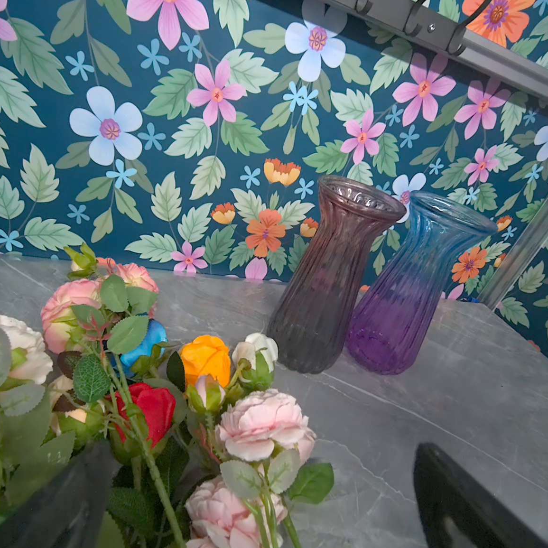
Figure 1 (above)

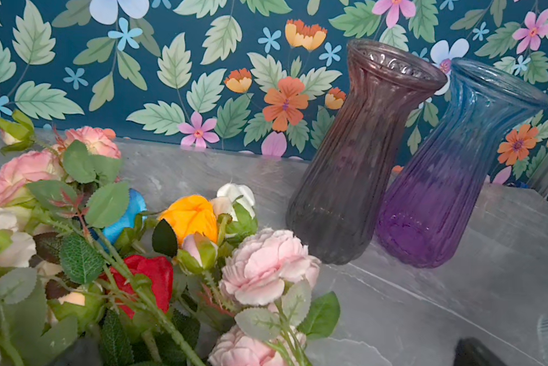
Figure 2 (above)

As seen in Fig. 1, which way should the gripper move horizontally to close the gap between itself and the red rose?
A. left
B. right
A
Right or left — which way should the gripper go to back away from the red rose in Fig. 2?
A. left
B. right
B
